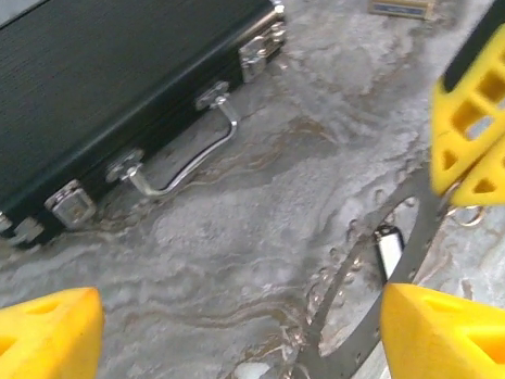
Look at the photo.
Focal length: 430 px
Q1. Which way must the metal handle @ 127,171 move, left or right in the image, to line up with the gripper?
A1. Right.

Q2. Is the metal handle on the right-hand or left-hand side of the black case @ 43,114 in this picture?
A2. Right.

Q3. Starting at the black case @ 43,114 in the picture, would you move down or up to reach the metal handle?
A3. Down.

